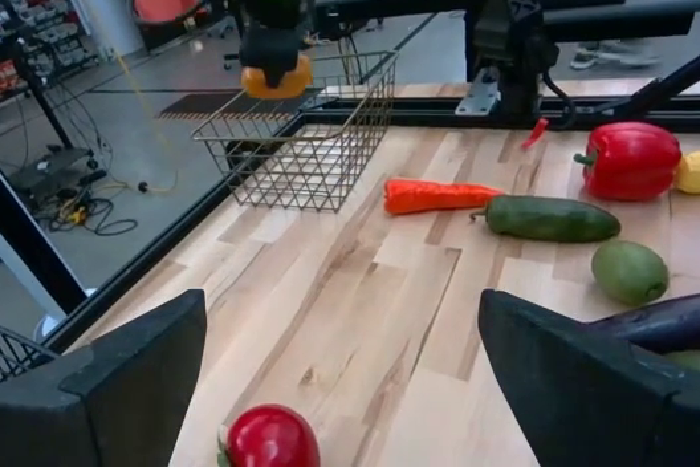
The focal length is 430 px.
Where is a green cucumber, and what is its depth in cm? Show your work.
Location: (542, 219)
Edges: (544, 241), (547, 198)
Apparent size = sqrt((547 - 544)^2 + (241 - 198)^2) = 43 px
Real size ≈ 4.4 cm
Depth = focal length * real size / apparent size = 430 * 4.4 / 43 = 44.0 cm
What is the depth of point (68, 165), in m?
3.002
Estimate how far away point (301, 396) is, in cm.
36.5
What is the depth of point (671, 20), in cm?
74.2
